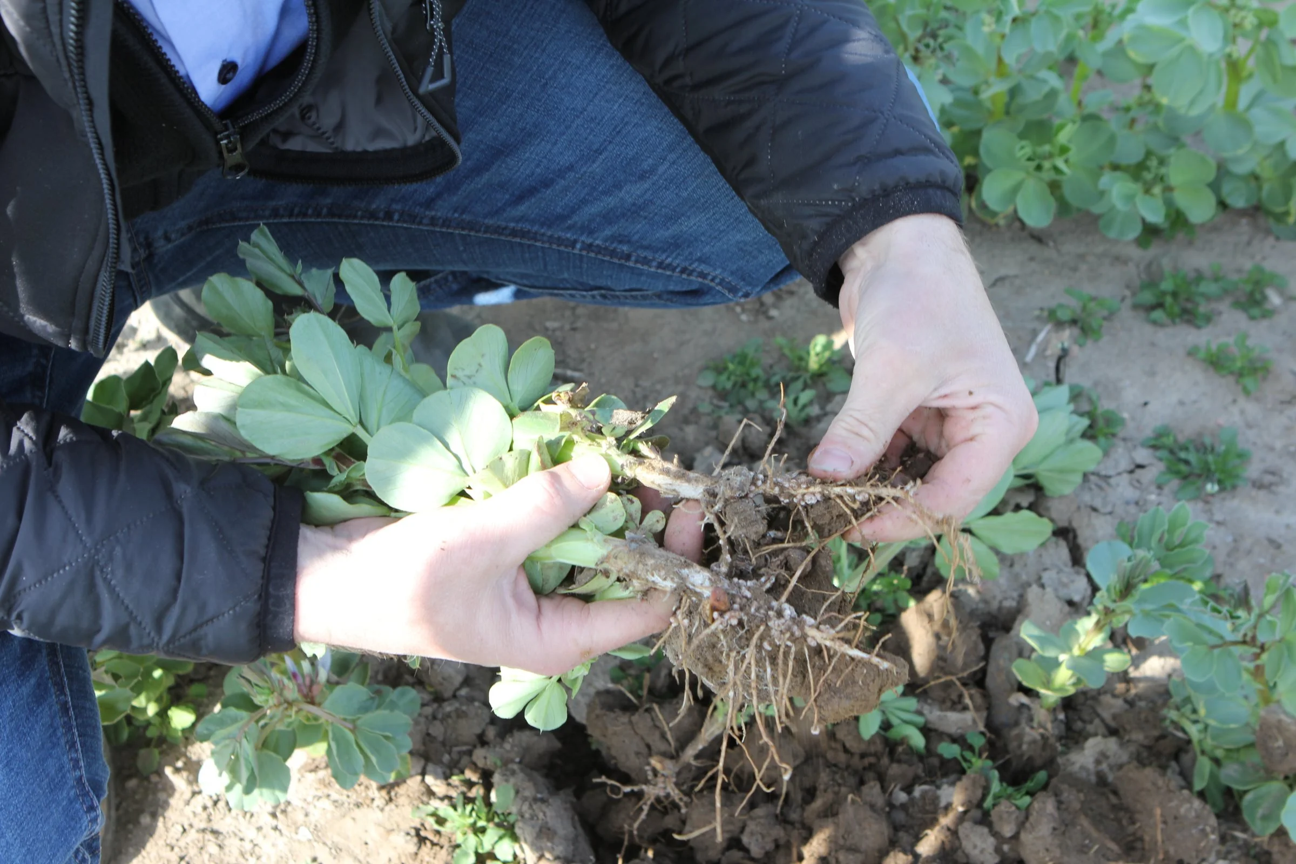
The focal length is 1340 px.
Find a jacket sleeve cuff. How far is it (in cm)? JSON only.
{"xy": [282, 574], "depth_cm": 62.7}
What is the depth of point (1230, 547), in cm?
91.7
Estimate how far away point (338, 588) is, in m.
0.626
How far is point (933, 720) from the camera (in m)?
0.848
